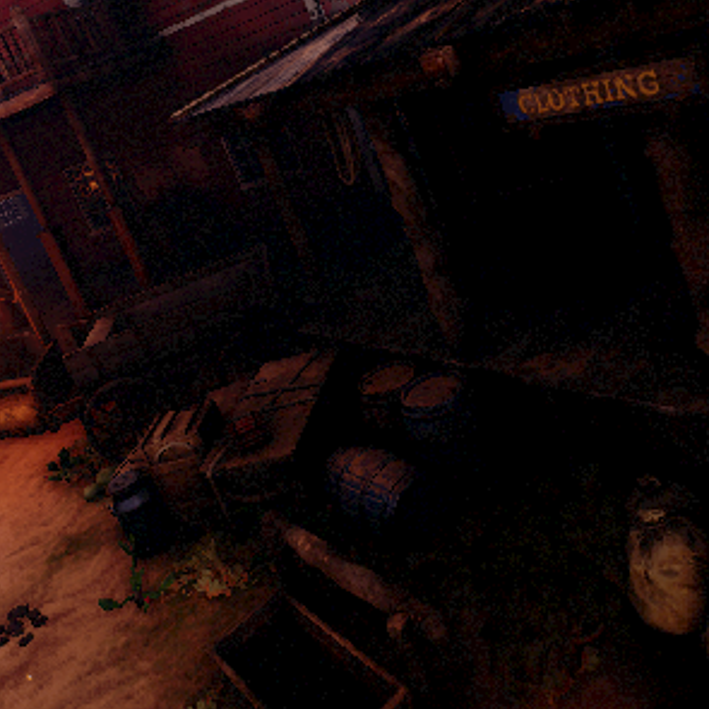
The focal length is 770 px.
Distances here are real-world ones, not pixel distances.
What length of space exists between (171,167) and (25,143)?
365 cm

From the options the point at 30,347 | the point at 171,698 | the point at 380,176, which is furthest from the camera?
the point at 30,347

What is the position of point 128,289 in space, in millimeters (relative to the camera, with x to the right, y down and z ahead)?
(-4240, -1276, 14054)

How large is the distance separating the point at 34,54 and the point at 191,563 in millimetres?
7732

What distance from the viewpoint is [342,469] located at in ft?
22.5

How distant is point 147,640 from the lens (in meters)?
6.80

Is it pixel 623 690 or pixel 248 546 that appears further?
pixel 248 546

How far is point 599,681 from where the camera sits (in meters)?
5.02

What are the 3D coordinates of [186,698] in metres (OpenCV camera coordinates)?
(-1.27, 2.46, 6.06)

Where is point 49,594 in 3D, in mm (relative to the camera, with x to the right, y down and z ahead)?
(-3073, 2325, 7948)

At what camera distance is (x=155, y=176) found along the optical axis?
48.3 feet

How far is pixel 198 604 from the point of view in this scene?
697 centimetres

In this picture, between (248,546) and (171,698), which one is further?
(248,546)

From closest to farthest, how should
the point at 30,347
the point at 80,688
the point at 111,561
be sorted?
the point at 80,688
the point at 111,561
the point at 30,347

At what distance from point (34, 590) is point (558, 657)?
5.38 meters

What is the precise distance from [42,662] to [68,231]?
11276mm

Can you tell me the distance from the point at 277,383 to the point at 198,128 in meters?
7.47

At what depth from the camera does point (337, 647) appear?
5.32m

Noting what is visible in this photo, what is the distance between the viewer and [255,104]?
21.1 feet

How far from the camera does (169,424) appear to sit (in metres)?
7.77

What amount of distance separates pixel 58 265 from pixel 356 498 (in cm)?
869

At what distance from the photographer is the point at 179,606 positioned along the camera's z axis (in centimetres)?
702

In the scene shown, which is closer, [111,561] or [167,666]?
[167,666]
